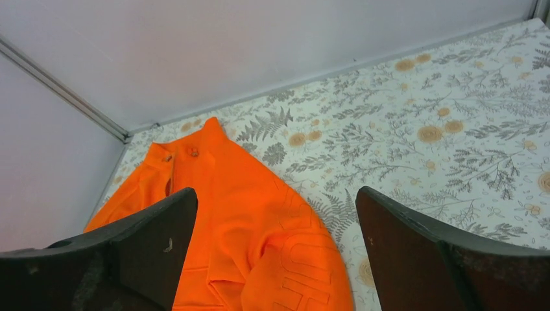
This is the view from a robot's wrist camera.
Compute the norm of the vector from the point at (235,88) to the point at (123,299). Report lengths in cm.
Approx. 75.0cm.
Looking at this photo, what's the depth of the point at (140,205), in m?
Approx. 0.683m.
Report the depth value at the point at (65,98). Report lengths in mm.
Approx. 844mm.
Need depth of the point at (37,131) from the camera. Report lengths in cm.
Approx. 76.5cm.
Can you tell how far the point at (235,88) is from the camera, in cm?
Approx. 78.8cm.
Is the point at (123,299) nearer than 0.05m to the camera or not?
No.
